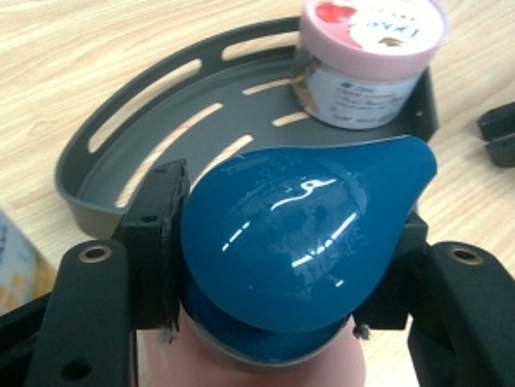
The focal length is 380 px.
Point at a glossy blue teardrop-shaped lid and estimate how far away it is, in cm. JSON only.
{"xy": [298, 232], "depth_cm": 7.2}
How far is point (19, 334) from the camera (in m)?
0.067
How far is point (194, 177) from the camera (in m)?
0.256
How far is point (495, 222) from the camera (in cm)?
24.5
